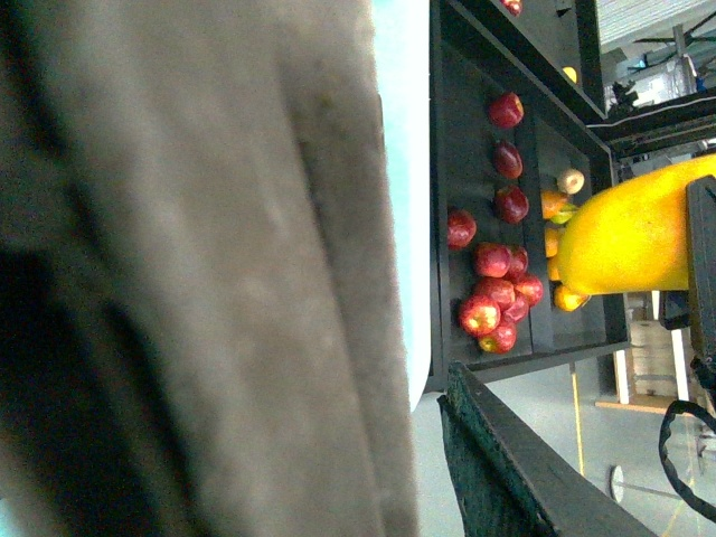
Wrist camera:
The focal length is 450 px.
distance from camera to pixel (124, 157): 93 millimeters
